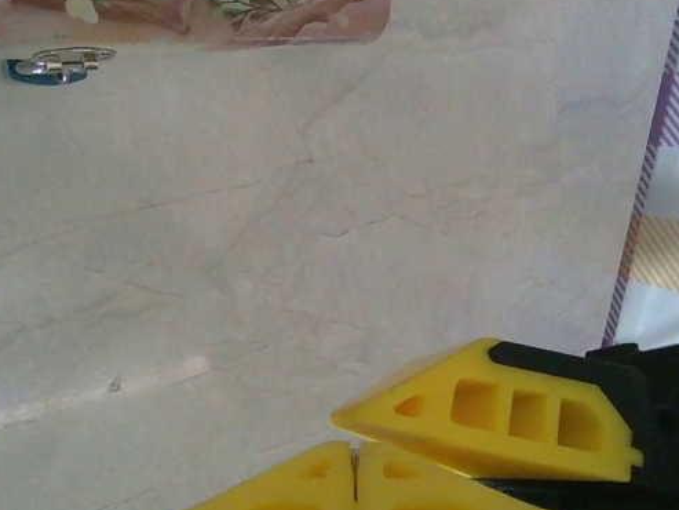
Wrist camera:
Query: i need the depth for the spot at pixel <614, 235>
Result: about 61.5 cm
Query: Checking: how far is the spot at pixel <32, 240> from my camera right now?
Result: about 23.4 cm
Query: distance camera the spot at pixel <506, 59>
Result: about 41.2 cm
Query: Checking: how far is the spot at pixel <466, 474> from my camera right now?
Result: about 12.7 cm
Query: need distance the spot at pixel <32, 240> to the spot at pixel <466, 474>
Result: about 20.3 cm
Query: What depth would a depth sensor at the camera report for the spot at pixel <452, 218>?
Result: about 41.5 cm
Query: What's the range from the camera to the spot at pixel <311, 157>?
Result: about 31.8 cm
